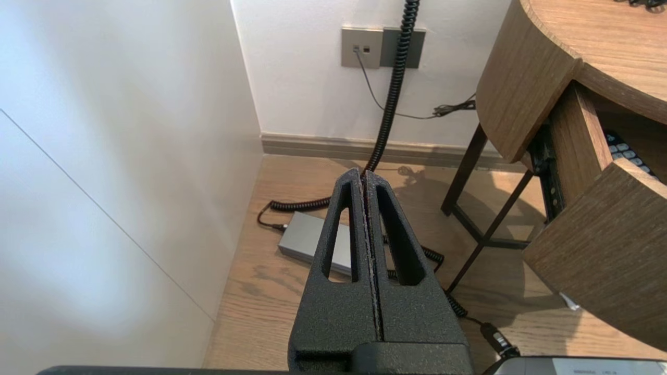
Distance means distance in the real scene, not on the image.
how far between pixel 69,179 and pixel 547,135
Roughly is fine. Estimated: 49 cm.
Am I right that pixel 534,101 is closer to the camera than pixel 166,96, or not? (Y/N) Y.
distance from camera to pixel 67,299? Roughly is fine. Estimated at 34 cm.
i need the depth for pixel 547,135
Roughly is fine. Maybe 36 cm.
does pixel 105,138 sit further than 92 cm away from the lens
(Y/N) N.
